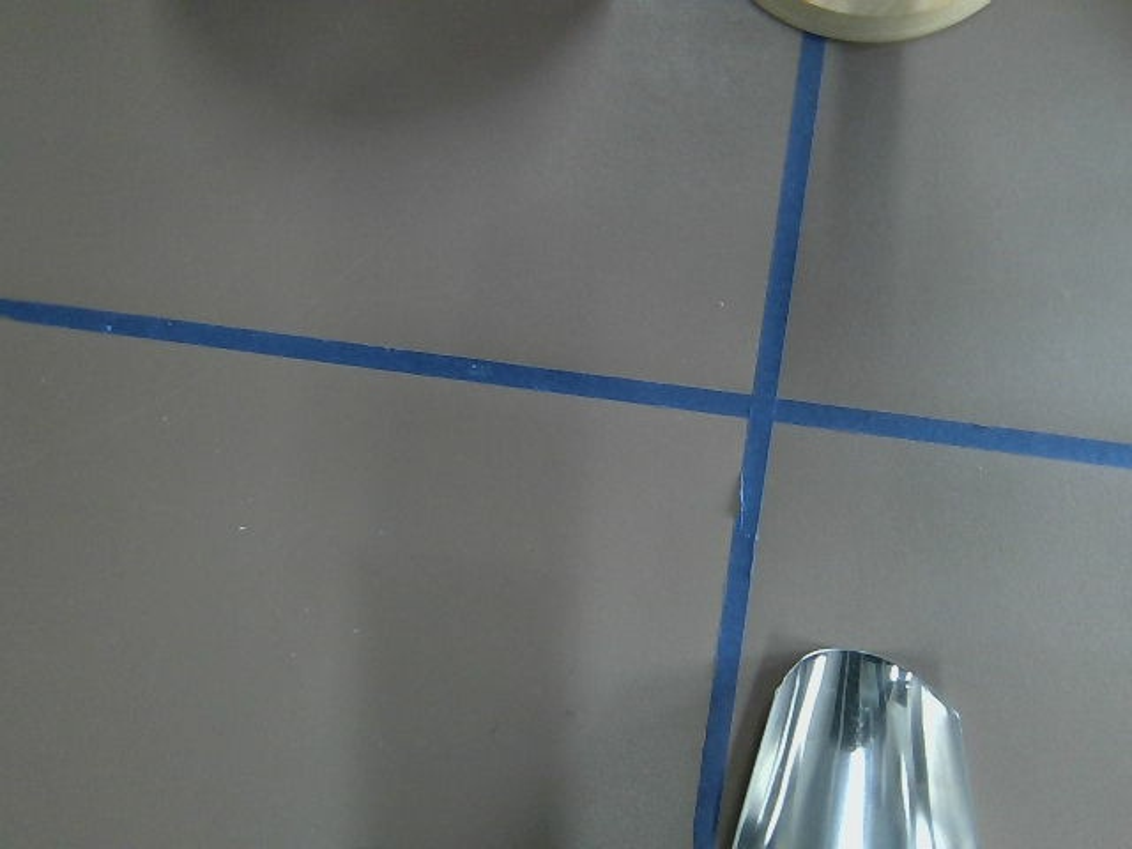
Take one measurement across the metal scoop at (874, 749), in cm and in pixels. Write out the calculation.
Actual span ≈ 8.2 cm
Opposite edges: (757, 749), (964, 749)
Apparent span = 964 - 757 = 207 px
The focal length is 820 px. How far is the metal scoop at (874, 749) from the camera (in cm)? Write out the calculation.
Depth = focal length × actual span / apparent span = 820 × 8.2 / 207 = 32.5 cm
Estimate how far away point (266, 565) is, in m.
0.355
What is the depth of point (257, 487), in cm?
35.6
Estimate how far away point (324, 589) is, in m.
0.353
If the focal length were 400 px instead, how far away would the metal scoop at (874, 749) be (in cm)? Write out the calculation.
Depth = focal length × actual span / apparent span = 400 × 8.2 / 207 = 15.8 cm
